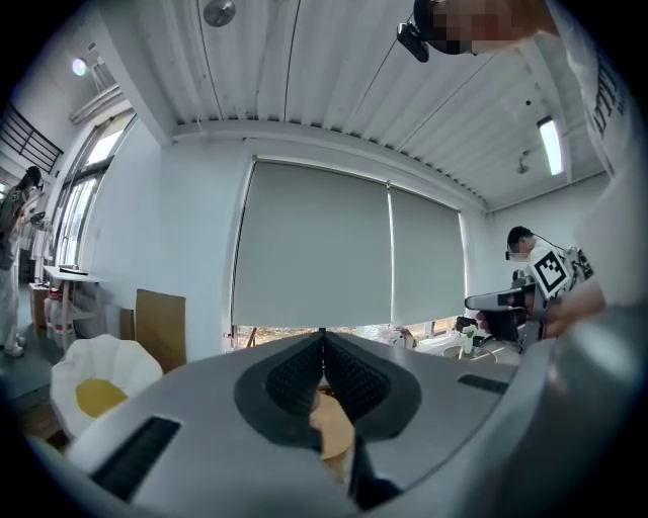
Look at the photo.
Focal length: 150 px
In this image, the depth of the surface at (430, 313) is roughly 1.71 metres.
In this image, the depth of the surface at (235, 147) is roughly 1.34 metres.
In this image, the depth of the surface at (196, 323) is roughly 1.03 metres.
In this image, the depth of the surface at (278, 310) is roughly 1.38 metres.
In this image, the depth of the surface at (362, 135) is roughly 1.55 metres.
